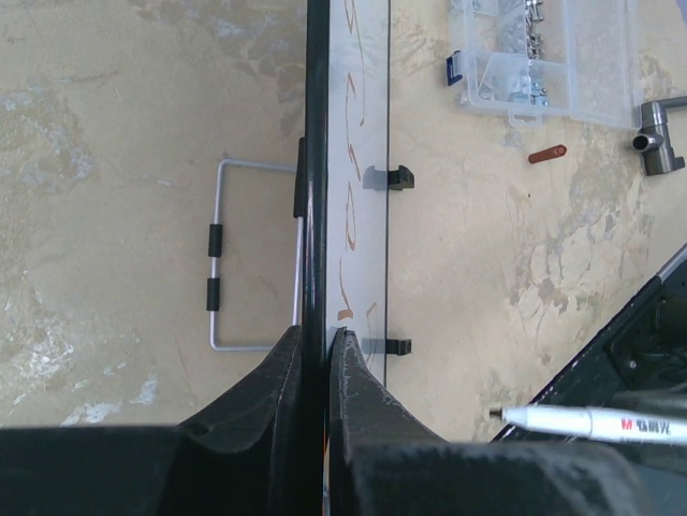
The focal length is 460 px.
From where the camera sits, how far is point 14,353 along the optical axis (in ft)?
1.050

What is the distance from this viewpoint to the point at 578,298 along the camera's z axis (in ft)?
1.723

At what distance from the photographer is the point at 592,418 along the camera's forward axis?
159mm

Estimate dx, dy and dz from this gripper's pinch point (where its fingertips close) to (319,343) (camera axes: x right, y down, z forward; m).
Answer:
(0.001, -0.003, -0.026)

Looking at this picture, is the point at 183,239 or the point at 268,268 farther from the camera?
the point at 268,268

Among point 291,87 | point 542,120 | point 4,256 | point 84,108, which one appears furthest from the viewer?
point 542,120

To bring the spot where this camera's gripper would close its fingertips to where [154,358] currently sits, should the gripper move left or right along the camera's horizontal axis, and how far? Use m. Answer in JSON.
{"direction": "left", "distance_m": 0.139}

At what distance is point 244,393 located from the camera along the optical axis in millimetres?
90

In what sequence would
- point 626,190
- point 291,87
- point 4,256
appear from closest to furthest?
point 4,256 < point 291,87 < point 626,190

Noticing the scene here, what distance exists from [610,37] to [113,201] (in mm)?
588

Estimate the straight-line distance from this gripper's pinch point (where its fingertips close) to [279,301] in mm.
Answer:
249

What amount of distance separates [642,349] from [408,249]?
0.341 metres

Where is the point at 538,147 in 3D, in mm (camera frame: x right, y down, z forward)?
(216, -122, 508)

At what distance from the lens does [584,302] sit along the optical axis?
0.529 m

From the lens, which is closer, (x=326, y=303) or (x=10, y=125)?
(x=326, y=303)

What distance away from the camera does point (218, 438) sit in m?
0.067

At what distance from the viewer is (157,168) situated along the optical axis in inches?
14.14

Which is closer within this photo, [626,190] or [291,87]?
[291,87]

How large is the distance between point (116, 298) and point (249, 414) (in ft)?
1.007

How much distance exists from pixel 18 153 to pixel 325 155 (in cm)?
30.5

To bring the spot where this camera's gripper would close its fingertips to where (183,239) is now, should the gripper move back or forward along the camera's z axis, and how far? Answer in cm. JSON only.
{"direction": "forward", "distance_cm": 21.7}

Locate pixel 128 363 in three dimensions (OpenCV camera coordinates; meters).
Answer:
(-0.163, 0.080, 0.347)

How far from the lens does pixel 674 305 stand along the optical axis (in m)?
0.530

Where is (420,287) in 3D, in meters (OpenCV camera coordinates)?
(0.074, 0.029, 0.446)

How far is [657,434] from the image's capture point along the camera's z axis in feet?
0.502

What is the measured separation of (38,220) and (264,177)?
0.169 meters

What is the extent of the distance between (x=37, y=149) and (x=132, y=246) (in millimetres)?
93
